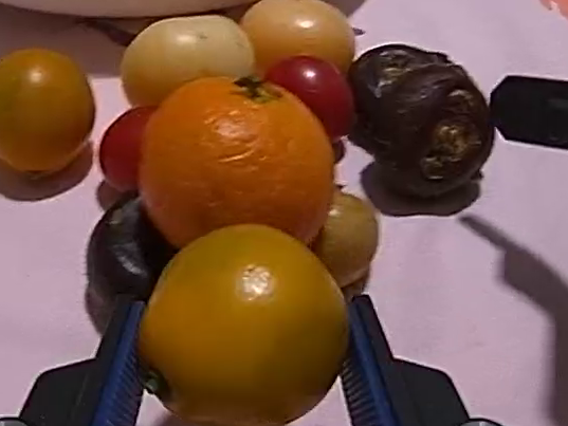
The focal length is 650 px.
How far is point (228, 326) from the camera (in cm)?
9.9
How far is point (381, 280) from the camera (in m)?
0.178
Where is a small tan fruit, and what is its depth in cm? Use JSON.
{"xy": [349, 239], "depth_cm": 16.2}
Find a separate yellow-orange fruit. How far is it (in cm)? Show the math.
Position in the image: (37, 110)
Edge pixels: (23, 48), (50, 176)
Size in the image = √((50 - 23)² + (176 - 48)²) = 131 px
True size ≈ 3.9 cm
Distance from the camera = focal length × true size / size in the image = 650 × 3.9 / 131 = 19.4 cm
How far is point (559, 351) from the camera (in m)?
0.160
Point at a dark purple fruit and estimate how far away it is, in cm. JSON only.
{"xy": [125, 253], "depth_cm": 15.2}
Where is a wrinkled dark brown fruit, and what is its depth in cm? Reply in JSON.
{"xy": [421, 121], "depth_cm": 18.7}
